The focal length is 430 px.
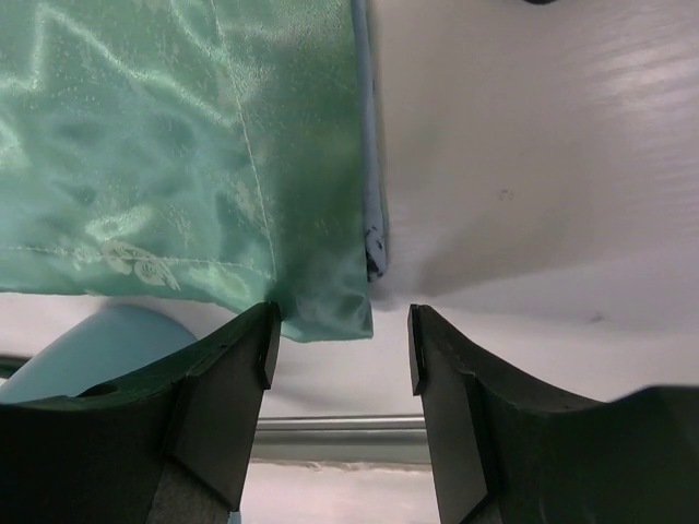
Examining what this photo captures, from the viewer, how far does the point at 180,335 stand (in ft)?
0.653

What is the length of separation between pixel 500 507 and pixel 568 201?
0.084 metres

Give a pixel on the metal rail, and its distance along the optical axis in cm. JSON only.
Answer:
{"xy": [340, 438], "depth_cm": 25.1}

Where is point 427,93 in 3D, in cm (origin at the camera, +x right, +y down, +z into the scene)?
(1.7, -4.1, 10.7)

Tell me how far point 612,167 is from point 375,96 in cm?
6.4

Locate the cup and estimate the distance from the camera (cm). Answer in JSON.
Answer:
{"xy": [110, 344], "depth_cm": 17.7}

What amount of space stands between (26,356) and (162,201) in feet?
0.627

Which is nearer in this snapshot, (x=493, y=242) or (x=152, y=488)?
(x=152, y=488)

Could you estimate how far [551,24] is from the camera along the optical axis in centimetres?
9.1

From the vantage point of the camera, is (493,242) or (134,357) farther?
(134,357)

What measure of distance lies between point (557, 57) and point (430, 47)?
0.028 m

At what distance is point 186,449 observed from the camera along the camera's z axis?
0.078 meters

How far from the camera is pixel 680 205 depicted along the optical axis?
114mm

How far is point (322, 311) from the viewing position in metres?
0.158

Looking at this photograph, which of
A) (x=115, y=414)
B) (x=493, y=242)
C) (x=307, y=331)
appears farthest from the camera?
(x=307, y=331)

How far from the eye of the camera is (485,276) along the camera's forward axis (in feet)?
0.473

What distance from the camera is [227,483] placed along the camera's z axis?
10.2cm

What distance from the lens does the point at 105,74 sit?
116 millimetres

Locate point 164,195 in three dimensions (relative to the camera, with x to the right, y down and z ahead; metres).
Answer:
(-0.065, -0.021, 0.143)
